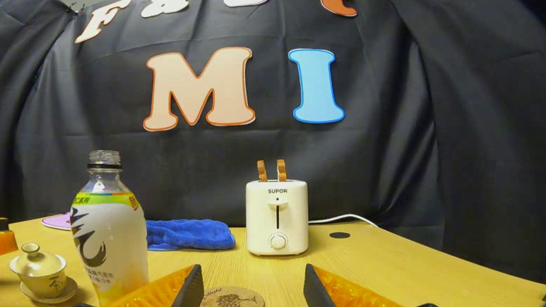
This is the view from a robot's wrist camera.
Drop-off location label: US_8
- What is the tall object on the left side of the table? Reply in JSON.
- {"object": "plastic bottle"}
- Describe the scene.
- A white toaster with two brown slices sticking out of the top sits on a light wooden table, with a bottle, a blue cloth and a lidded cup to its left. Behind the table hangs a black cloth decorated with large colored letters. Orange gripper fingers with dark tips reach in from the bottom edge.
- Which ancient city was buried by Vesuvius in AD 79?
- Pompeii
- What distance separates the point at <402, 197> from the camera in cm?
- Approximately 79.8 centimeters.
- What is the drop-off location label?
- The drop-off location label is US_8.
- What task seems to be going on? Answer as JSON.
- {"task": "handling bread slices at a toaster"}
